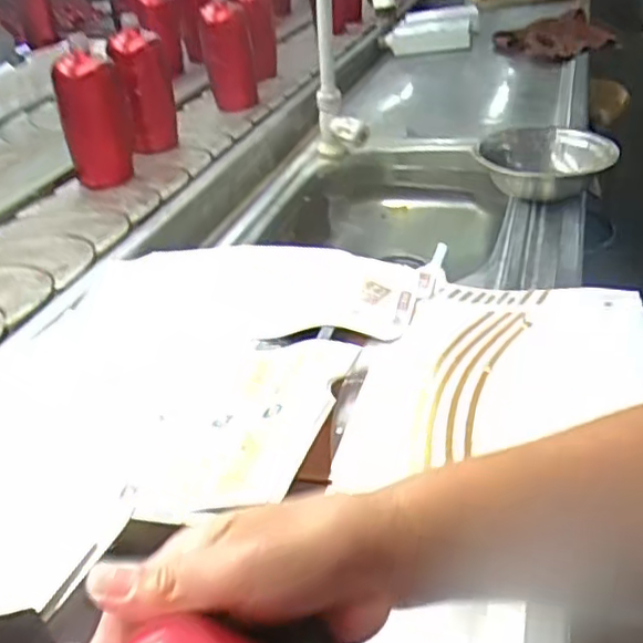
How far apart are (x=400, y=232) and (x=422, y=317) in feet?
1.054

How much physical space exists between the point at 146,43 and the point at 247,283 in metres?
0.566

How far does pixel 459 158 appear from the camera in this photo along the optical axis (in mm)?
1072

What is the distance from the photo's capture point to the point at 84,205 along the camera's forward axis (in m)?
0.982

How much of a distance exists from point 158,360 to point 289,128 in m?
0.661

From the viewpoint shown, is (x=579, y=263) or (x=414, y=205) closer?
(x=579, y=263)

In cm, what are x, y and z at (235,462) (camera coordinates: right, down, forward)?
(-5.9, 9.6, 49.5)

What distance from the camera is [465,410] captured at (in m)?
0.523

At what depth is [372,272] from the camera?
0.691 m

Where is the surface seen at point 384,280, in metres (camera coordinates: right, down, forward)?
(0.060, -0.039, 0.682)

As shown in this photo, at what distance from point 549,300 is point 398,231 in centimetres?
34.8

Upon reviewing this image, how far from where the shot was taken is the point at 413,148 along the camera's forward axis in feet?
3.620

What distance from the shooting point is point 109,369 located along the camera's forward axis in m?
0.635

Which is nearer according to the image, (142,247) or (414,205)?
(142,247)

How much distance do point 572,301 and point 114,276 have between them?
462 mm

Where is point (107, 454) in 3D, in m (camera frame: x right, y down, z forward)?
(-0.159, 0.099, 0.545)

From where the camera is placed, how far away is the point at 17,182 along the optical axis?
40.87 inches

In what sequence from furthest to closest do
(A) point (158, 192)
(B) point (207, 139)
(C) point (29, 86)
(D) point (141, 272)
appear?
(C) point (29, 86) → (B) point (207, 139) → (A) point (158, 192) → (D) point (141, 272)

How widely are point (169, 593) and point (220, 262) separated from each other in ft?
1.766

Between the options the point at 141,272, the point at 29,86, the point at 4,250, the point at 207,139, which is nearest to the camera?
the point at 141,272

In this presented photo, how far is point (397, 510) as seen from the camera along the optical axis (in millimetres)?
287

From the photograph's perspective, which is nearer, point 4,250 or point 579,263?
point 579,263

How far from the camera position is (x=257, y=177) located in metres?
1.147
